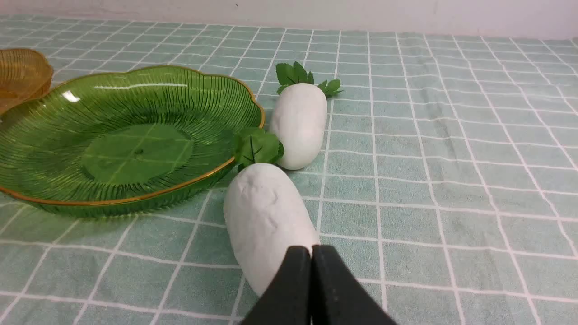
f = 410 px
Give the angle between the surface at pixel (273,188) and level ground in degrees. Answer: 9
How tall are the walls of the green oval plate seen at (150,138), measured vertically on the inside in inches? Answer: 1.4
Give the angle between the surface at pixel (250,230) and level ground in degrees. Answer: 41
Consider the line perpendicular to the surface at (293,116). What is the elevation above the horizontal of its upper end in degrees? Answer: 76
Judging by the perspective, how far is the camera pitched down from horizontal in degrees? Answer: 35
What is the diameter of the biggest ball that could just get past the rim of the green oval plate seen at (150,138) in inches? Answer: 9.5
